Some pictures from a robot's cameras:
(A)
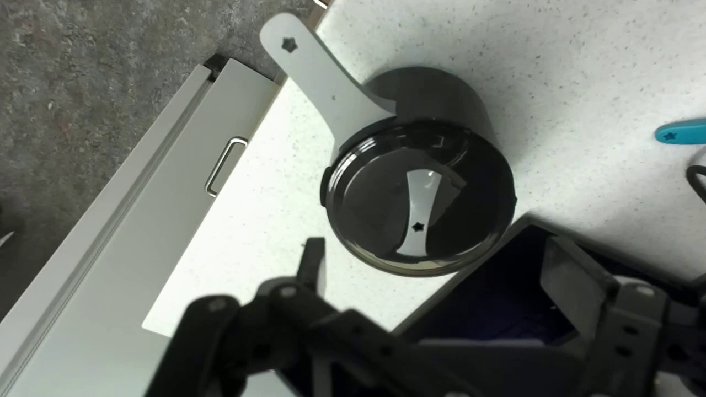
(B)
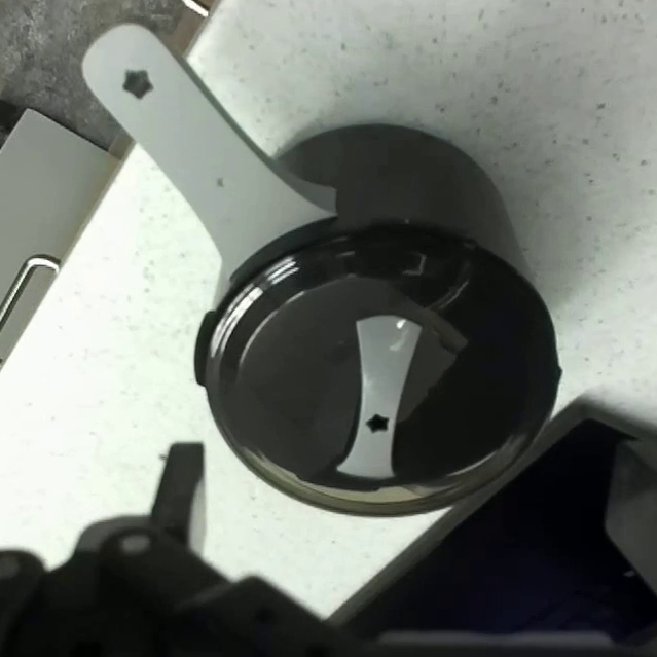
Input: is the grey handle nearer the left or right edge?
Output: left
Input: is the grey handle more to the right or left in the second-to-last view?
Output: left
